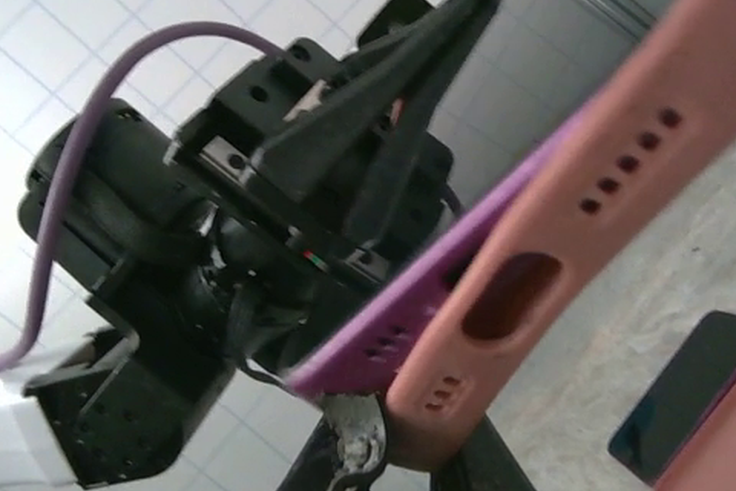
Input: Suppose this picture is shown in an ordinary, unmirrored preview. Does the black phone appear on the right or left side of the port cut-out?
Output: Right.
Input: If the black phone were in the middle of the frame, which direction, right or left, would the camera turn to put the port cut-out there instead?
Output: Left.
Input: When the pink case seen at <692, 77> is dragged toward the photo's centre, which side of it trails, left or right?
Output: Right.
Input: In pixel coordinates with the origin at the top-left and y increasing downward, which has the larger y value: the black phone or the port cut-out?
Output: The black phone.
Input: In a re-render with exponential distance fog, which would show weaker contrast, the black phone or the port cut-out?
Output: The black phone.
